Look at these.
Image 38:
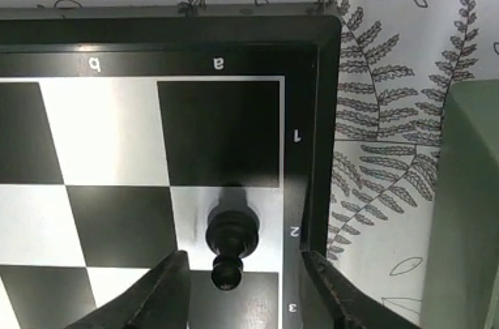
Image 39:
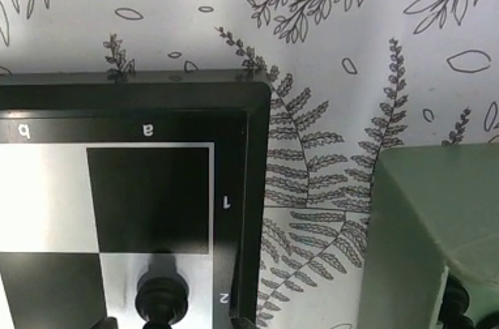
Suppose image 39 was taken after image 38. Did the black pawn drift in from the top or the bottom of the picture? the top
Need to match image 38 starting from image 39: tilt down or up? down
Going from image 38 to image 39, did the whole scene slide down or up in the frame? down
